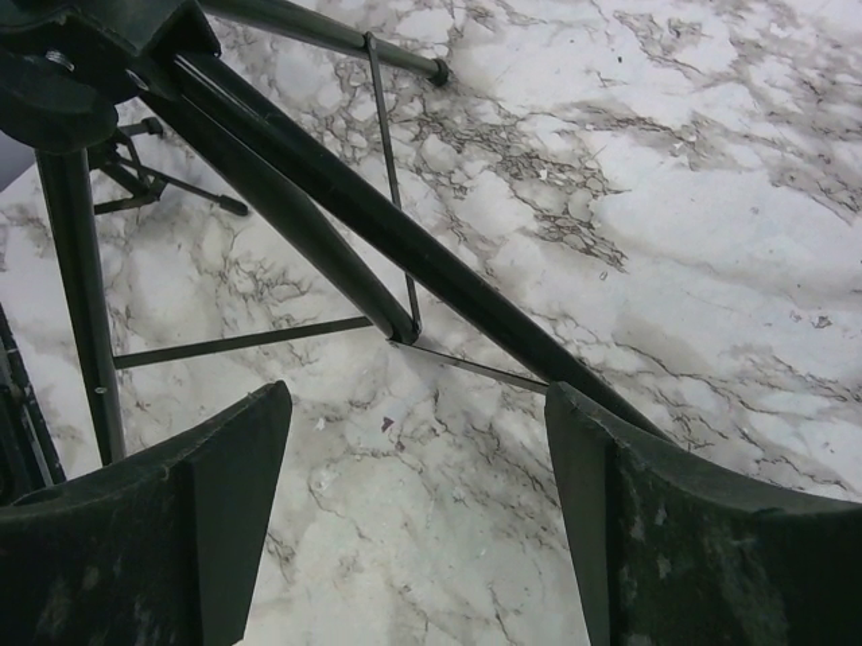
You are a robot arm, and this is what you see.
The stand tube seen at (210, 86) sideways from the fingers: how far? (Unit: m)

left by 0.048 m

Where is the stand leg seen at (63, 174) left-right relative to the gripper fingers, and how far? (Unit: m)

left by 0.105 m

